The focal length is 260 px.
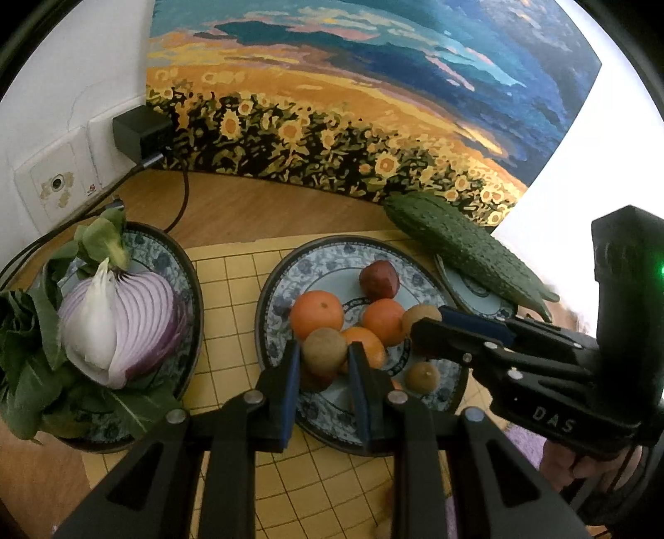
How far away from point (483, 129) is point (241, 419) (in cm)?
32.3

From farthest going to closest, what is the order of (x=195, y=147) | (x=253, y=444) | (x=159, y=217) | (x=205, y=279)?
(x=195, y=147) > (x=159, y=217) > (x=205, y=279) > (x=253, y=444)

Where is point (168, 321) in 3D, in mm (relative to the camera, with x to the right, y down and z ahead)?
(-75, 19, 107)

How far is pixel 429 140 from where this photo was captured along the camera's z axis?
0.223 m

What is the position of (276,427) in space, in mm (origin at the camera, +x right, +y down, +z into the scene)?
(-14, 45, 69)

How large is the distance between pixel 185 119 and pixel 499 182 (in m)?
0.381

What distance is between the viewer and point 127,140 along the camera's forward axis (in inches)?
6.20

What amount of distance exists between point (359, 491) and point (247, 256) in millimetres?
197

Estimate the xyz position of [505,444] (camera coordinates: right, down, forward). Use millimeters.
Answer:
(53, 47, 47)

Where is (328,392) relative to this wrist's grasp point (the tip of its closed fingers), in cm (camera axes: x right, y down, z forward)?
(0.5, 3.6, 2.4)

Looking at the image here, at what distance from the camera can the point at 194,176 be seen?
9.67 inches

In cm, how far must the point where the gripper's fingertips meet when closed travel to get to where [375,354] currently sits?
4.0

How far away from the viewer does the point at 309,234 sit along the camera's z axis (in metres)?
0.241

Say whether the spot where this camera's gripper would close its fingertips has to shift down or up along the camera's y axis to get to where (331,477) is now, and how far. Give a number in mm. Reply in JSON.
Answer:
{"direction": "down", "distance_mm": 91}

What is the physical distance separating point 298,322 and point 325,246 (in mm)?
77

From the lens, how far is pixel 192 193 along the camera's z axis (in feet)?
0.758

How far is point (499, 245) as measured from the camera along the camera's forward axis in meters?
0.248

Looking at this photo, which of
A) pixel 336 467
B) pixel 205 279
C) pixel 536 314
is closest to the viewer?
pixel 336 467

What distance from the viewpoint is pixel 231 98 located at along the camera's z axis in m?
0.184

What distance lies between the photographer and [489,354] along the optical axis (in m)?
0.096

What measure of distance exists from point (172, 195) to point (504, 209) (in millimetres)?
430

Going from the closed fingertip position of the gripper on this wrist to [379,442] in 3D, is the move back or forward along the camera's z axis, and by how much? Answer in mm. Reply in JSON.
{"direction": "back", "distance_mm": 66}

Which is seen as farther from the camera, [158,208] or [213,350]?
[158,208]

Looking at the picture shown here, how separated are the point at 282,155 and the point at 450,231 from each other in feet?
0.612

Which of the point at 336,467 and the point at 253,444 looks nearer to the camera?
the point at 253,444

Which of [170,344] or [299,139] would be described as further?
[299,139]

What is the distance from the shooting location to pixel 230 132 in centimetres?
21.5
